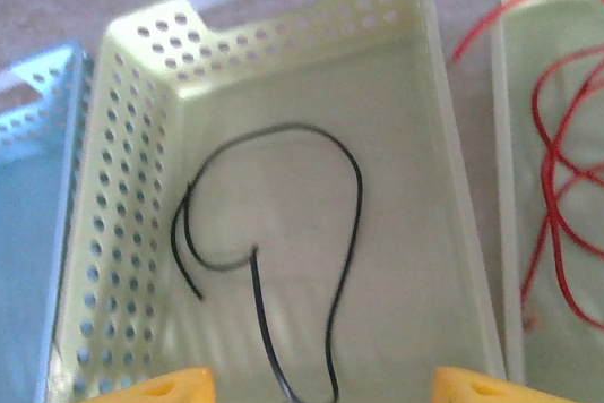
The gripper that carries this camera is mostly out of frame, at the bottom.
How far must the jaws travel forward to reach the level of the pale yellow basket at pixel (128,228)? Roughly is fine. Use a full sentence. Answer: Moving straight along its axis, the tool tip reaches the level of the pale yellow basket at pixel (128,228) after 18cm.
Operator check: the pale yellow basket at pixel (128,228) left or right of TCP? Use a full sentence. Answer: Aligning the TCP with the pale yellow basket at pixel (128,228) requires a shift to the left.
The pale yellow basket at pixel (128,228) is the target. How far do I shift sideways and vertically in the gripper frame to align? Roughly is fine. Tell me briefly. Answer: It's 12cm left and 5cm down.
